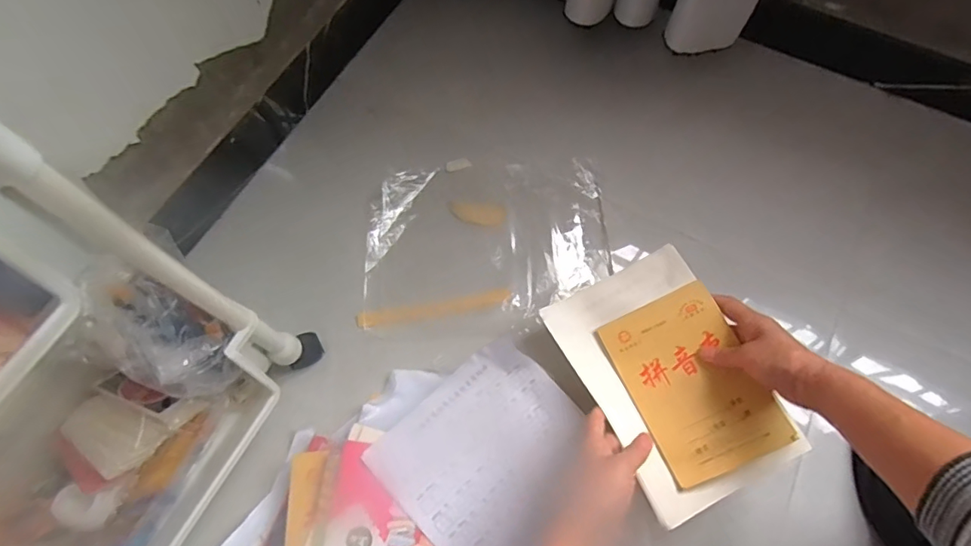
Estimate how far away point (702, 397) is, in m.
0.52
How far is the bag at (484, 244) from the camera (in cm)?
68.1
